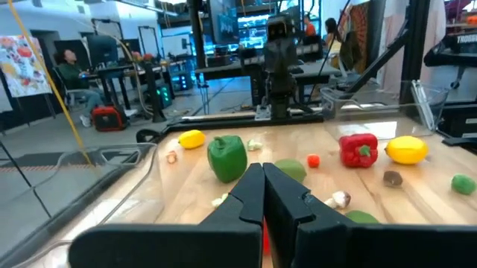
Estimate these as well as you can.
The distance separating the green pepper at (226, 149) from the fingertips is 33.6 centimeters.
Ignoring sideways offset, the red pepper at (358, 144) is ahead of the fingertips along the approach axis by 32.4 centimeters.
Measured sideways from the fingers, the position of the red pepper at (358, 144) is 21.2 centimeters to the right.
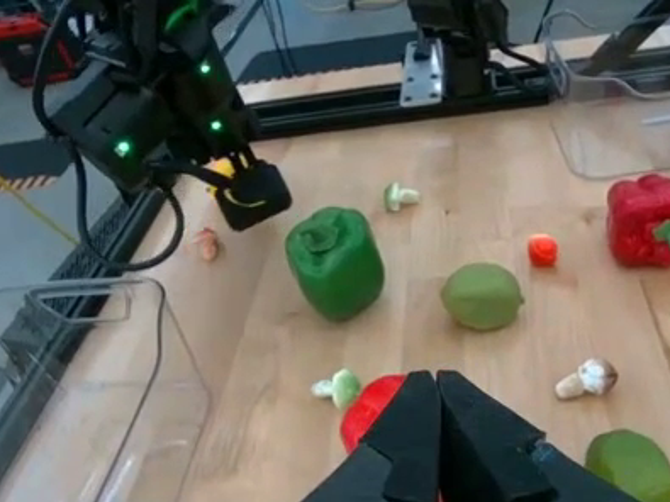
The distance separating the green pepper at (333, 253) from the fingertips is 32.1 centimeters.
Ignoring sideways offset, the red pepper at (653, 204) is ahead of the fingertips along the approach axis by 32.2 centimeters.
Measured sideways from the fingers, the position of the red pepper at (653, 204) is 19.3 centimeters to the right.
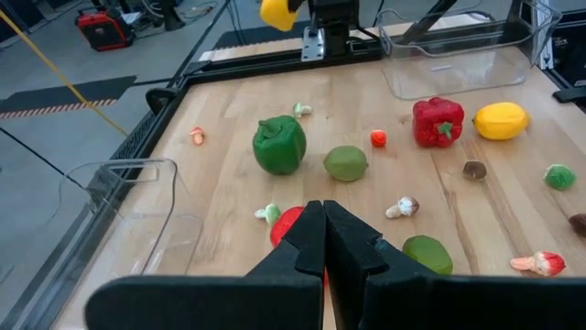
The distance separating the red pepper at (438, 114) from the fingertips is 37.6 centimeters.
Ignoring sideways offset, the green pepper at (279, 143) is ahead of the fingertips along the approach axis by 30.6 centimeters.
Measured sideways from the fingers, the position of the green pepper at (279, 143) is 3.3 centimeters to the left.
